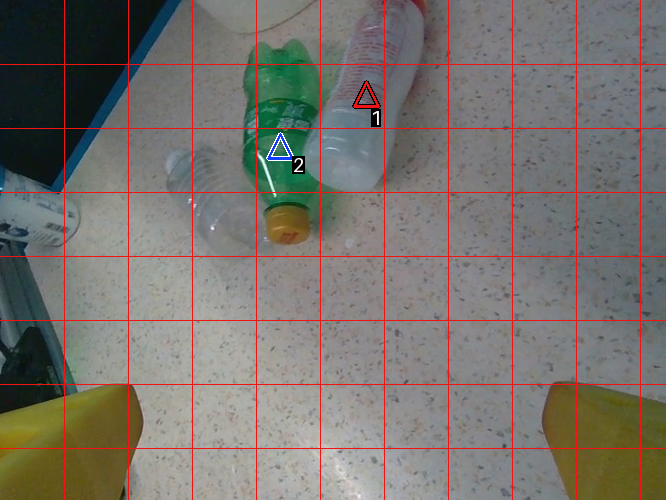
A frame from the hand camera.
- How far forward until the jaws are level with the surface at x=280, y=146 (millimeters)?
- 209 mm
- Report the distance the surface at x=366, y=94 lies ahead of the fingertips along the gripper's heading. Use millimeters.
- 192 mm
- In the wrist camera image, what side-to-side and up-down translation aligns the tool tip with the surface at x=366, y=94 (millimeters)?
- right by 17 mm, up by 50 mm
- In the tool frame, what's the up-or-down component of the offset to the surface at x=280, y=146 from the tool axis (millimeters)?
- up by 16 mm
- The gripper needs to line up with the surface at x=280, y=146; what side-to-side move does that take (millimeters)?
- left by 39 mm
